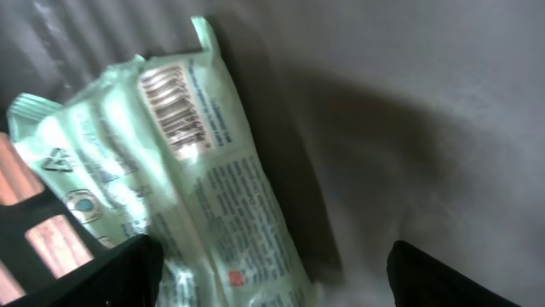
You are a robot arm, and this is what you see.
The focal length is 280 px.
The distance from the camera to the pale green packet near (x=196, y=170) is 84 mm.
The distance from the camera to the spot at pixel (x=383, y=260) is 104 mm.
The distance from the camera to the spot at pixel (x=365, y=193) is 98 mm.
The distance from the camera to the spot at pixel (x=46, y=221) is 98 mm.
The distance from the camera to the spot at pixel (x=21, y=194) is 95 mm.
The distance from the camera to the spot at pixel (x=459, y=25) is 80 mm.
